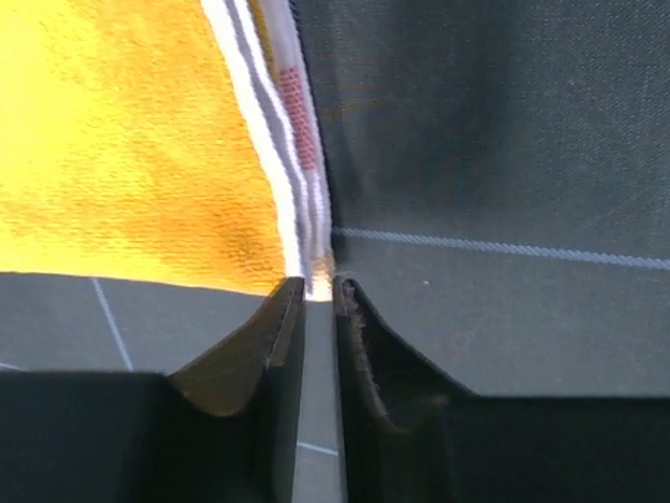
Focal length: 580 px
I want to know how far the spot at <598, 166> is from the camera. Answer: About 13.6cm.
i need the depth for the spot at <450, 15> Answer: About 12.9cm.
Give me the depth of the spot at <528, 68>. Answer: About 12.9cm.
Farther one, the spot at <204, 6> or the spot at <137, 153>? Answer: The spot at <137, 153>.
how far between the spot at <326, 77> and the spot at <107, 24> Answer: About 5.7cm.
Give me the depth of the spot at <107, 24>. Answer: About 14.1cm.
